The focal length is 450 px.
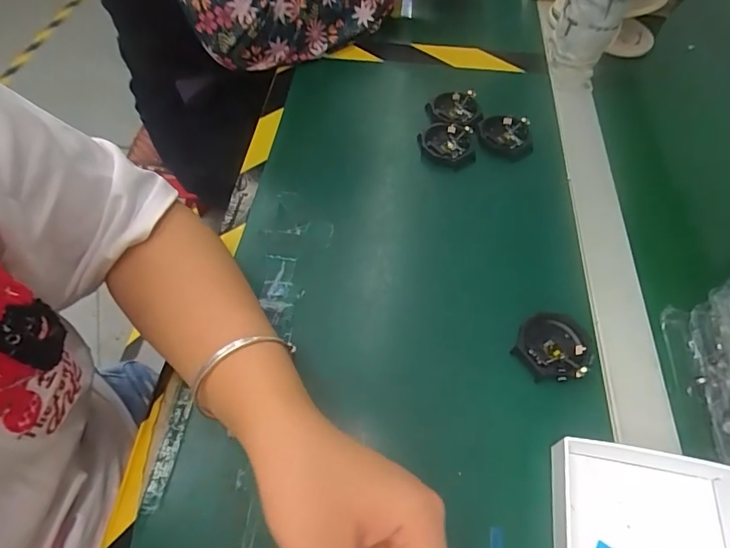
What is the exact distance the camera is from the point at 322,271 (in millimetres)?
360

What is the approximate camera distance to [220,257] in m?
0.301

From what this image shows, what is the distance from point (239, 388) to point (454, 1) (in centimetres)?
62.2

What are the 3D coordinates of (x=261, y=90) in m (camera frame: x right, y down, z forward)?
(-0.129, -0.229, 0.565)

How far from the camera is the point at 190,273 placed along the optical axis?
276 mm

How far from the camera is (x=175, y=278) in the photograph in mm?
272

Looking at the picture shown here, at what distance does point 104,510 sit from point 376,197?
0.318m

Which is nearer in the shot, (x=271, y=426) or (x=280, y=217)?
(x=271, y=426)

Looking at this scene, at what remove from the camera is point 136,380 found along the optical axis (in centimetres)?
48.2

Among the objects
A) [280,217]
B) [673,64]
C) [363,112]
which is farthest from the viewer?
[673,64]

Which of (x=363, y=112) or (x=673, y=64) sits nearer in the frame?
(x=363, y=112)

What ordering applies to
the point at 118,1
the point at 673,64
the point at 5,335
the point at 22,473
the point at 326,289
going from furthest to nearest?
the point at 673,64 > the point at 118,1 > the point at 326,289 > the point at 22,473 > the point at 5,335

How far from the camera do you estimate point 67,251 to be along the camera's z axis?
267 mm

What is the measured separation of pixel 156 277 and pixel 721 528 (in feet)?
1.186

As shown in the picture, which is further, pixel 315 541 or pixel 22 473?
pixel 22 473

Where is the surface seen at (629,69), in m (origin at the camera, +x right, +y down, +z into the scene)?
(0.562, -0.434, 0.960)

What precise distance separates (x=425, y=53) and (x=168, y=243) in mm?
387

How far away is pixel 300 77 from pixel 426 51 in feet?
0.489

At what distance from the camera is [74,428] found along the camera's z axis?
29.0cm

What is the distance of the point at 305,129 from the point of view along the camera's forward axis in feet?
1.555

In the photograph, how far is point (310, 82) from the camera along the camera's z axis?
1.645 feet

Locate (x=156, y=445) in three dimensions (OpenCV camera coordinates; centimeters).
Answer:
(-13.3, 11.0, 28.9)

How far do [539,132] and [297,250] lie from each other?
0.315 metres
